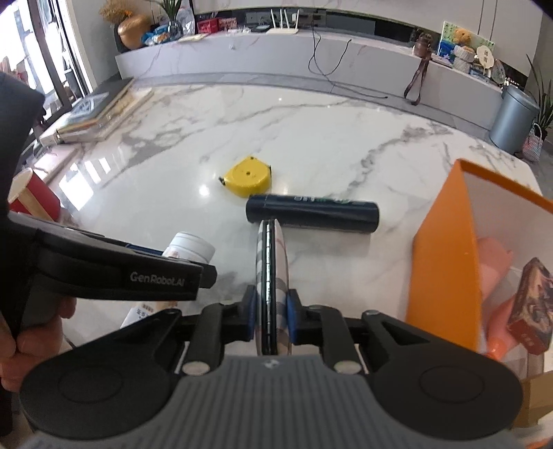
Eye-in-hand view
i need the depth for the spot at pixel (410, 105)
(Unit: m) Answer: 1.238 meters.
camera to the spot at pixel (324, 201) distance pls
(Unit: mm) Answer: 248 millimeters.
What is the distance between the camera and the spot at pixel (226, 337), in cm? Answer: 9.4 centimeters.
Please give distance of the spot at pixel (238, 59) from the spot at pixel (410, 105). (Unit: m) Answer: 1.158 meters.
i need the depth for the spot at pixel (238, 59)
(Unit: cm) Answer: 147.3 centimeters.
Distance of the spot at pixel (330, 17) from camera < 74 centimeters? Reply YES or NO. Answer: NO.
